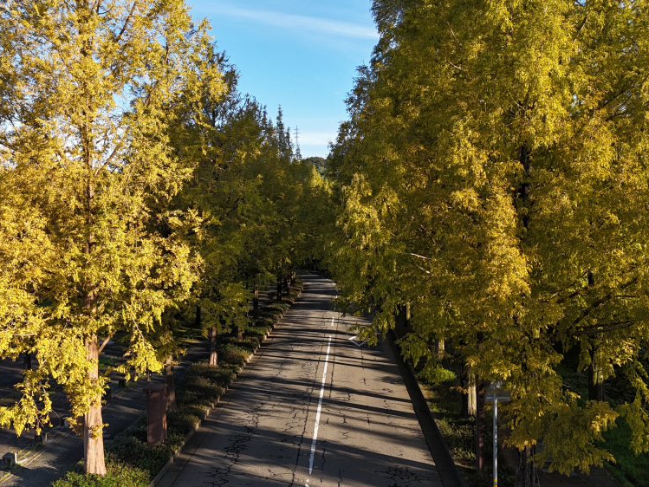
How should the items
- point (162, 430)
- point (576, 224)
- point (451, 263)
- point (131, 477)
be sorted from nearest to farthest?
point (576, 224) → point (451, 263) → point (131, 477) → point (162, 430)

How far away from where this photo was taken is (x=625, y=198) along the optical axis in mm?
8501

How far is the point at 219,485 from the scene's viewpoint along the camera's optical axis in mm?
12744

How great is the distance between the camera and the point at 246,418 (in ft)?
57.8

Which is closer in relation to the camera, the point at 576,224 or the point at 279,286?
the point at 576,224

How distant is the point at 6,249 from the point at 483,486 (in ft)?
41.7

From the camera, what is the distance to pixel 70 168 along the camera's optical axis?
10.2 m

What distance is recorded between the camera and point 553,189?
889 cm

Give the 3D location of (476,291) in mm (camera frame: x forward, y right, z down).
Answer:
(9403, 2890, 925)

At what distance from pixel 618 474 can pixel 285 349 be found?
17.6 metres

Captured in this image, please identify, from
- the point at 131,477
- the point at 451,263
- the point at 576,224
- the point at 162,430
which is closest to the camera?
the point at 576,224

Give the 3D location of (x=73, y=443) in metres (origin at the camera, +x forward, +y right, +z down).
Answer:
(15.46, -8.51, 6.77)

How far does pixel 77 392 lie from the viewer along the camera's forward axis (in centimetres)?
997

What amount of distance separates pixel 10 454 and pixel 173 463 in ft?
16.3

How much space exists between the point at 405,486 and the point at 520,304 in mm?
6961

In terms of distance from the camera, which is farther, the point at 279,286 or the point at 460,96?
the point at 279,286

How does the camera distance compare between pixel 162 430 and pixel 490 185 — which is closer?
pixel 490 185

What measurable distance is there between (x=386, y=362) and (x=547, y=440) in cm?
1738

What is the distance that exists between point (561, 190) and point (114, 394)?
735 inches

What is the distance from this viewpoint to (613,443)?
1528cm

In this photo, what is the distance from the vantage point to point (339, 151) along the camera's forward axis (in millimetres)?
21658

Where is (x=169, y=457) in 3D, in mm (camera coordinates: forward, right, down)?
(13783, -4614, 6373)

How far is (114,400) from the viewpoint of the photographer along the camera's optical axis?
19.1 m
